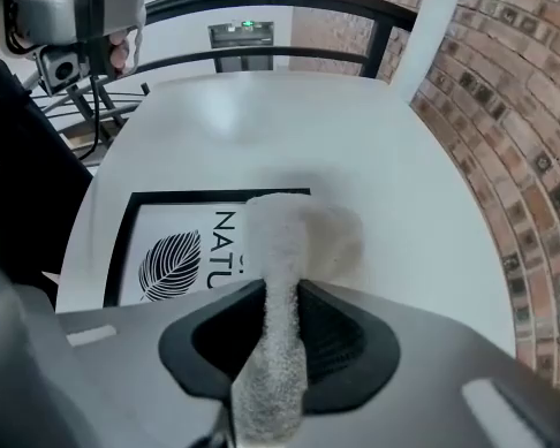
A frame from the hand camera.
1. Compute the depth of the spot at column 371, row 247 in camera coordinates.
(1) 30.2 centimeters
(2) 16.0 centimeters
(2)
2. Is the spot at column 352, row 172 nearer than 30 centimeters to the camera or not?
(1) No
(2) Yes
(2)
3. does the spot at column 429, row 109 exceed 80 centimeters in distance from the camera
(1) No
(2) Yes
(1)
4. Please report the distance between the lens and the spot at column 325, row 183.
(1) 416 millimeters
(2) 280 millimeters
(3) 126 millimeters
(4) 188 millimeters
(4)
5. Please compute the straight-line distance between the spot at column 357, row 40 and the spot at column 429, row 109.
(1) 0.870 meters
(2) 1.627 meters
(1)
